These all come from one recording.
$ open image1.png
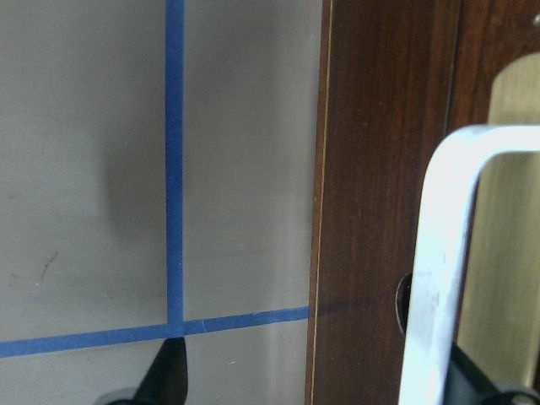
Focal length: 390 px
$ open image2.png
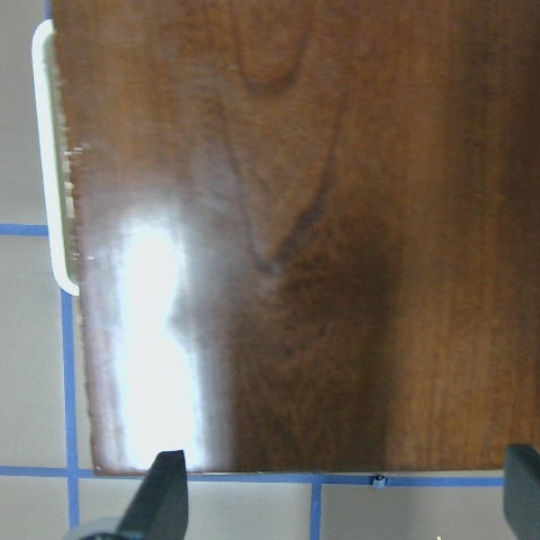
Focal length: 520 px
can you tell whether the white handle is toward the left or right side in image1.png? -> right
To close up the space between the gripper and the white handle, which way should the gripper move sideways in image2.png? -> left
